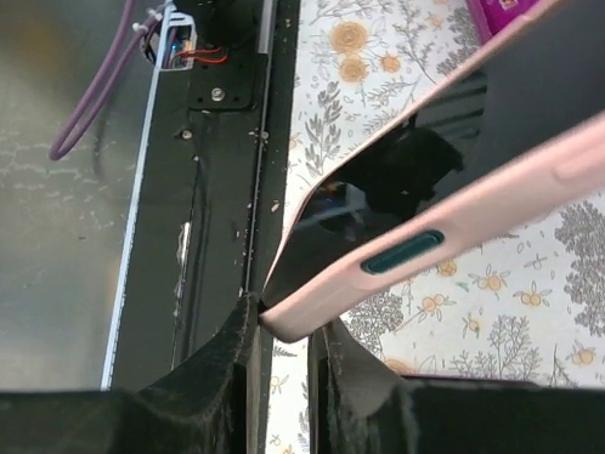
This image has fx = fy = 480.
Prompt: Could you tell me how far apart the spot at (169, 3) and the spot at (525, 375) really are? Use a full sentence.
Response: The spot at (169, 3) and the spot at (525, 375) are 54.3 cm apart.

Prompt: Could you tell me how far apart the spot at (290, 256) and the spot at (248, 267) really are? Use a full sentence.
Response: The spot at (290, 256) and the spot at (248, 267) are 34.1 cm apart.

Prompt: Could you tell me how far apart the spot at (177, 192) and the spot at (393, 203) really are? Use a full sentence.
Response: The spot at (177, 192) and the spot at (393, 203) are 41.4 cm apart.

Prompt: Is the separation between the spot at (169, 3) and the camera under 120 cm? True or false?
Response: True

